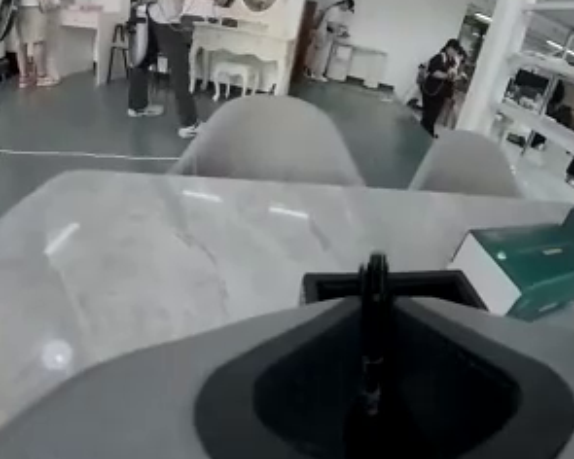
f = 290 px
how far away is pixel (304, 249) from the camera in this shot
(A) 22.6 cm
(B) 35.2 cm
(B)
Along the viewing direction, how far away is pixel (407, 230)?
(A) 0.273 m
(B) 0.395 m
(B)
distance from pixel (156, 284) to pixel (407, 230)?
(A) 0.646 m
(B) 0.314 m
(B)
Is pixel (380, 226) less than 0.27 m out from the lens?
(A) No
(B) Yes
(A)
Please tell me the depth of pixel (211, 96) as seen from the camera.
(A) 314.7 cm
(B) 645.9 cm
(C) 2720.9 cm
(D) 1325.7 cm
(A)
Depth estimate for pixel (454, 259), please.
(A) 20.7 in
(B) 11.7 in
(B)
